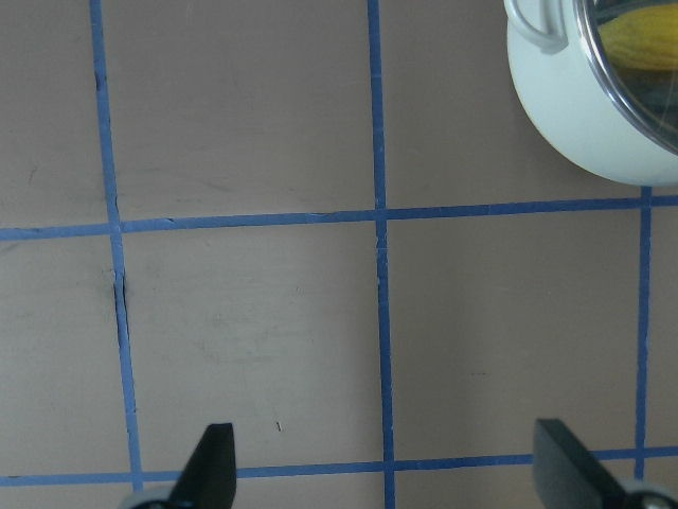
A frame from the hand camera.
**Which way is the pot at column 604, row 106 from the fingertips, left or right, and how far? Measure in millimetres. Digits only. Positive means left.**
-156

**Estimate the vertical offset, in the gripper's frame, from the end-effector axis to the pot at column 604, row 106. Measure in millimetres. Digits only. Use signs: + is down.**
-137

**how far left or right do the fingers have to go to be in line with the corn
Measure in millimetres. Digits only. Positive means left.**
-198

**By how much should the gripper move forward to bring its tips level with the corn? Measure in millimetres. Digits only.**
202

